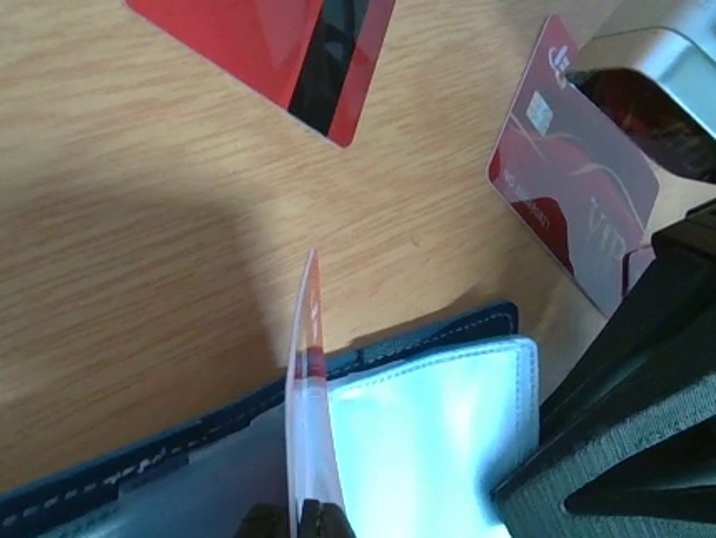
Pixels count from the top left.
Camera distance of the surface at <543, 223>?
I'd estimate 191 mm.

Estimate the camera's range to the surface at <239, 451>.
The depth is 116 mm.

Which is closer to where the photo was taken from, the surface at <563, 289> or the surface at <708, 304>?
The surface at <708, 304> is the nearer one.

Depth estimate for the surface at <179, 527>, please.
About 105 mm.

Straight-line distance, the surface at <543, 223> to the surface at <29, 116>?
I get 140 mm.

